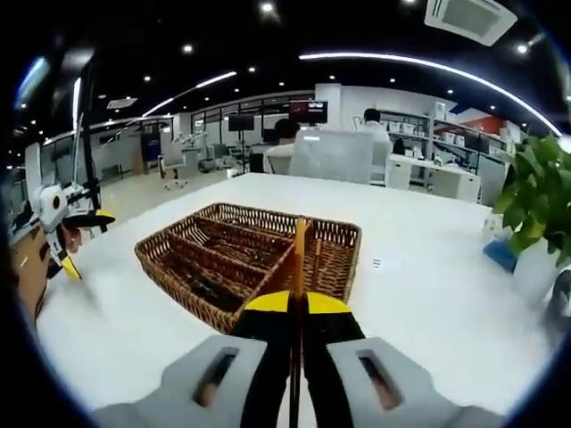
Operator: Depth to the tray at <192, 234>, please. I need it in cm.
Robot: 36.6
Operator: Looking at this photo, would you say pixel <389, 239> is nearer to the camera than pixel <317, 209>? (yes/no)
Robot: Yes.
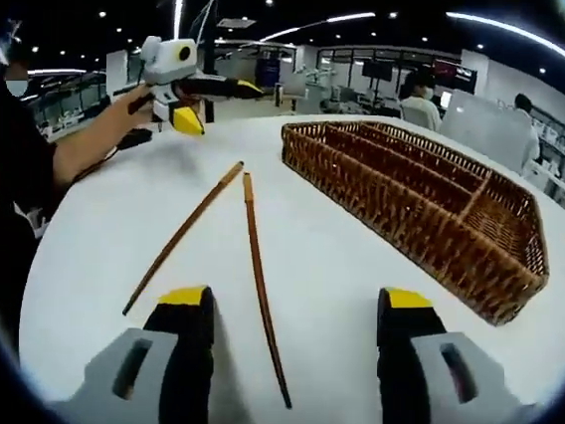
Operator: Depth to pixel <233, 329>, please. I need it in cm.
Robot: 11.0
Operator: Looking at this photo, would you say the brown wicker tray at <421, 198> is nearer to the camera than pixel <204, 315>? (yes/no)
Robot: No.
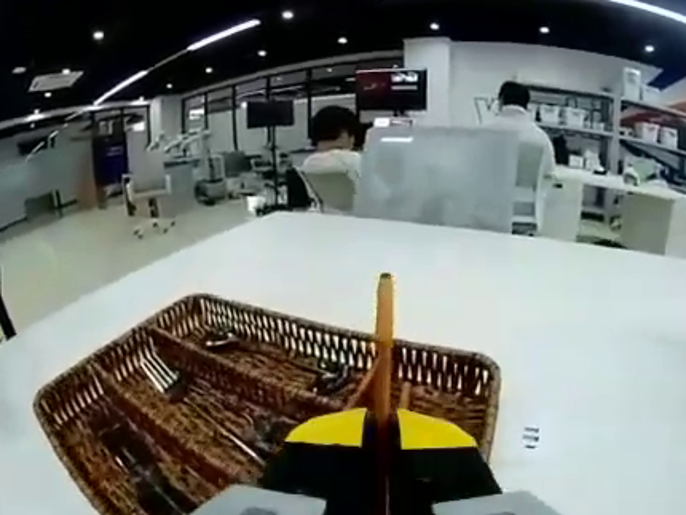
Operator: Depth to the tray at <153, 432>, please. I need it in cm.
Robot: 21.5
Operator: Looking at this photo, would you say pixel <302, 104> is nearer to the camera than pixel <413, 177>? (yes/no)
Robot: No.
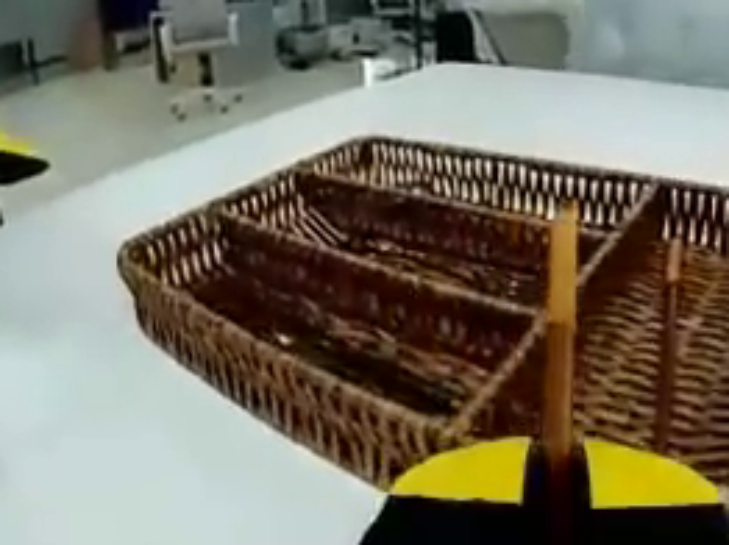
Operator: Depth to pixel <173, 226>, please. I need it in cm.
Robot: 38.0
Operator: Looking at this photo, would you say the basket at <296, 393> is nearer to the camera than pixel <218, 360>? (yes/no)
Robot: Yes.
